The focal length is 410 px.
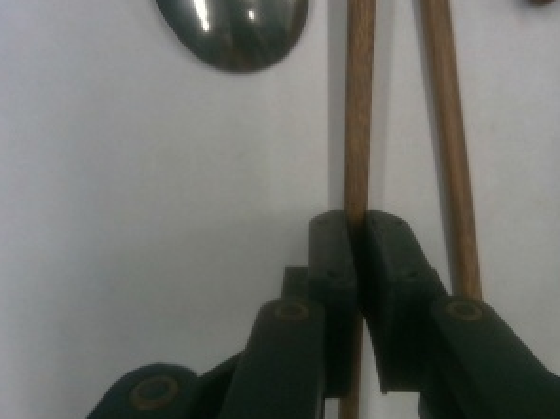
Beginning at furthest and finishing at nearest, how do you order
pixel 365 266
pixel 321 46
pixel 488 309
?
pixel 321 46 → pixel 365 266 → pixel 488 309

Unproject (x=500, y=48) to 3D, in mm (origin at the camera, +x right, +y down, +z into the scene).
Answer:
(59, -43, 105)

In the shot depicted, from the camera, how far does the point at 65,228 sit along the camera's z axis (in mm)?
115

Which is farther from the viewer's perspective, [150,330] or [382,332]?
[150,330]

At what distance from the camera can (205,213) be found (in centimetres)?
11.3

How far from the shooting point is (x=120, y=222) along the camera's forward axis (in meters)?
0.11

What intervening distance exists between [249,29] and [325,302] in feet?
0.24

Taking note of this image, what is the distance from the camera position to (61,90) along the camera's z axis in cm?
11.0

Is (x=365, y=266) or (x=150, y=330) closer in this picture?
(x=365, y=266)

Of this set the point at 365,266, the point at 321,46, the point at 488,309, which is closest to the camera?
the point at 488,309

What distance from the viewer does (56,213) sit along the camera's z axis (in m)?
0.12

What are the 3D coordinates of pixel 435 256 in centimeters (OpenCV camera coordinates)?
(4.4, 1.3, 11.2)

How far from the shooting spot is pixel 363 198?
0.10 metres

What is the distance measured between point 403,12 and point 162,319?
0.10 m

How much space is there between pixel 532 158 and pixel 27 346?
0.490 ft

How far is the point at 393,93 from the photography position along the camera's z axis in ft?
0.35

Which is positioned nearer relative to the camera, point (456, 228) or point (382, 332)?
point (382, 332)

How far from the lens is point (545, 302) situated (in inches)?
4.46

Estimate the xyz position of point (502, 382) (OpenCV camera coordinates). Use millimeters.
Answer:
(27, 21, 48)

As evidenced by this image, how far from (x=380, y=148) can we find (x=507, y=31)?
1.80 inches

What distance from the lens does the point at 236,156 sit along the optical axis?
111mm

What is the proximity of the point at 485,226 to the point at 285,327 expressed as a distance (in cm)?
7.7

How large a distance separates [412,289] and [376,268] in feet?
0.04
